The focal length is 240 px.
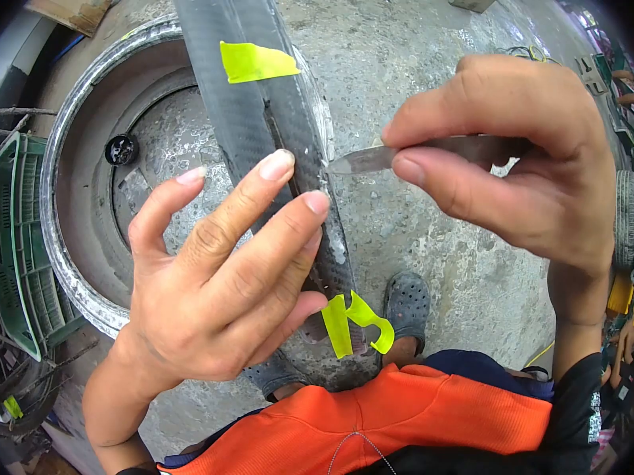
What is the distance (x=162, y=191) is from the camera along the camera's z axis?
0.291 ft

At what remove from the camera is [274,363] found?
18.76 inches

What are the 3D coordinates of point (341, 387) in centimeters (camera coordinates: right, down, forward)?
(6.8, 39.1, 54.9)

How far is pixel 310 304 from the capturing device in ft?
0.479

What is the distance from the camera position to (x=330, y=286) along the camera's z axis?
0.508 feet

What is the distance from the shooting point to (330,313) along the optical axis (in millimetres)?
173

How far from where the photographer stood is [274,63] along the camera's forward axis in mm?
82

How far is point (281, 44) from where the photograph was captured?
78 millimetres

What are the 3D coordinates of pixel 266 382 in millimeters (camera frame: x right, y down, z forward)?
(-110, 317, 458)

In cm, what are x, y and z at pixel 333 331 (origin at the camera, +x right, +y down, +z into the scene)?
(1.4, 7.8, 19.2)

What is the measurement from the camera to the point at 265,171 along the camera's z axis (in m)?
0.101

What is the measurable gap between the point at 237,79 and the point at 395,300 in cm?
49.4

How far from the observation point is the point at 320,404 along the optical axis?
311 millimetres
